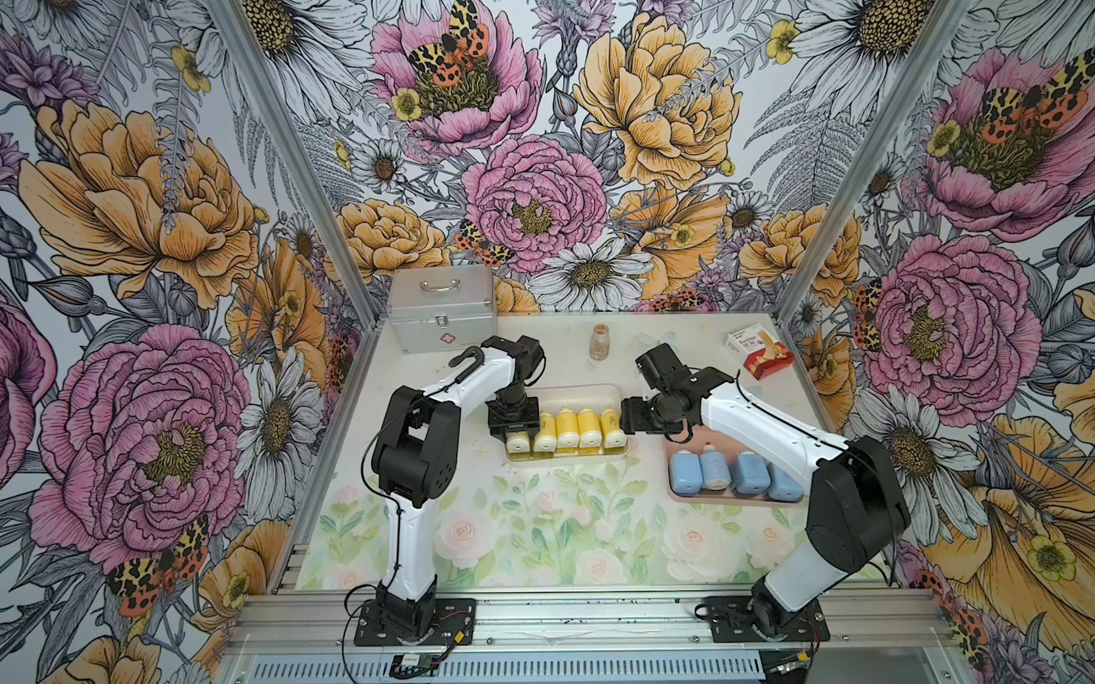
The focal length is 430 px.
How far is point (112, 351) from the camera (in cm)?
54.7
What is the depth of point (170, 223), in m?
0.627
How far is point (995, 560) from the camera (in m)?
0.674
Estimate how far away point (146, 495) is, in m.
0.592
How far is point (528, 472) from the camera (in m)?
0.936
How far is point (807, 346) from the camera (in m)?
1.177
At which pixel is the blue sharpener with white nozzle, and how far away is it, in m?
(715, 471), 0.846 m
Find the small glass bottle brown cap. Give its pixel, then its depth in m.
(599, 349), 1.118 m
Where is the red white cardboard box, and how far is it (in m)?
(764, 357), 1.093 m
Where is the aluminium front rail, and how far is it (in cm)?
(259, 624), 77.6 cm
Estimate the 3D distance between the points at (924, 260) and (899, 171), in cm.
19.7
